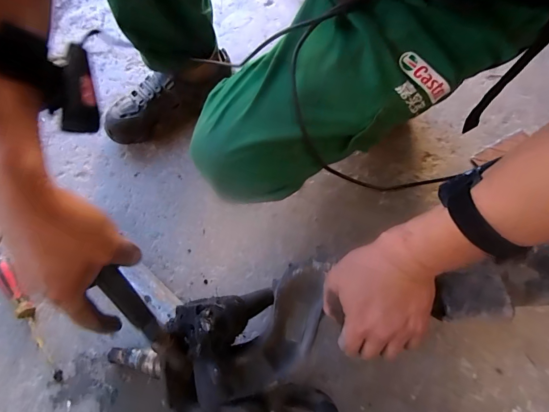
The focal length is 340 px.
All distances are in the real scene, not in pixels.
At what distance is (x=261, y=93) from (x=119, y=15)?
0.27 meters

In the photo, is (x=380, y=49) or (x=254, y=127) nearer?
(x=380, y=49)

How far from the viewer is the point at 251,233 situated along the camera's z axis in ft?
1.95

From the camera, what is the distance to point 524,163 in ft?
0.79

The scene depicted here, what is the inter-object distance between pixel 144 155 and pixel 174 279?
245mm

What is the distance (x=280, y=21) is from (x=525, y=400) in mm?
803

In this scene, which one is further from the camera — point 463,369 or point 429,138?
point 429,138

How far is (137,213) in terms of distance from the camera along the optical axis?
1.941ft

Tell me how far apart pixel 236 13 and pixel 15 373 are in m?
0.80

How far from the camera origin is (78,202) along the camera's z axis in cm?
24.3

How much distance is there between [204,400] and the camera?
402 mm

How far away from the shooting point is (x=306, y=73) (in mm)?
395

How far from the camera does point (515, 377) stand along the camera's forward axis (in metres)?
0.52

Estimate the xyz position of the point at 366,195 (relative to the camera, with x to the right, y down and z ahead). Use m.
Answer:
(0.161, -0.018, 0.624)

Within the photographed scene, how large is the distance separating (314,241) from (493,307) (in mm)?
278

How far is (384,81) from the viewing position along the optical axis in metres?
0.37

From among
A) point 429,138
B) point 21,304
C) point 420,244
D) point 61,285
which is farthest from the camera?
point 429,138

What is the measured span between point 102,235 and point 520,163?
0.981 ft

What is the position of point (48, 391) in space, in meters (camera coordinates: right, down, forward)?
(-0.336, 0.276, 0.486)

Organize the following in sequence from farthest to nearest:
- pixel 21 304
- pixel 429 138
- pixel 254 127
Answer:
pixel 429 138
pixel 21 304
pixel 254 127

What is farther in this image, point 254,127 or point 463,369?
point 463,369

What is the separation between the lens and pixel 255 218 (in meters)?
0.60

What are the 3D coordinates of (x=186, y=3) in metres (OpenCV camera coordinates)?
(-0.133, -0.304, 0.508)
